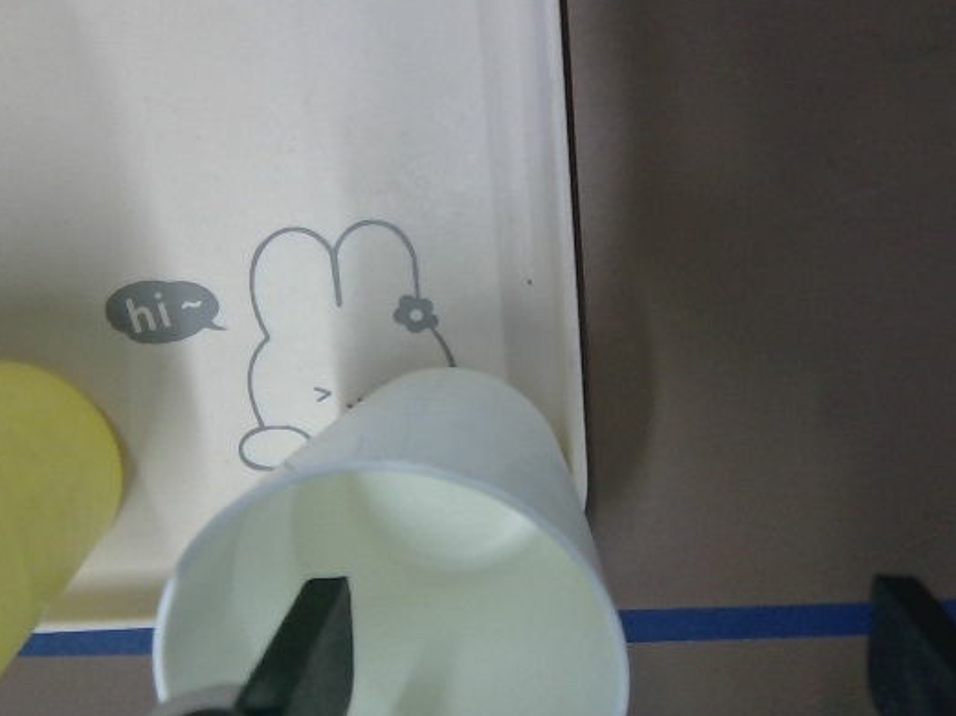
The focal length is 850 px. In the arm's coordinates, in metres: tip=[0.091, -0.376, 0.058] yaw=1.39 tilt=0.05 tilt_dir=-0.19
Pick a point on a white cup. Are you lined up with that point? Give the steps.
White cup: pixel (435, 498)
Going straight down, the gripper lands at: (619, 595)
Offset right in the image ≈ -0.043 m
Offset up in the image ≈ -0.007 m (as if seen from straight overhead; perspective puts the point's pixel above the landing spot)
Image right, in the arm's axes = (cos(yaw), sin(yaw)) = (cos(1.39), sin(1.39)) = (0.180, 0.984)
Image up, in the arm's axes = (-sin(yaw), cos(yaw)) = (-0.984, 0.180)
Move = offset right × image right + offset up × image up = -0.043 × (0.180, 0.984) + (-0.007) × (-0.984, 0.180) = (-0.001, -0.044) m
Goal = tip + move = (0.091, -0.376) + (-0.001, -0.044) = (0.090, -0.420) m
Length of the move = √((-0.001)² + (-0.044)²) = 0.044 m
Lined up (within 0.02 m)? 0.044 ≥ 0.02, so no
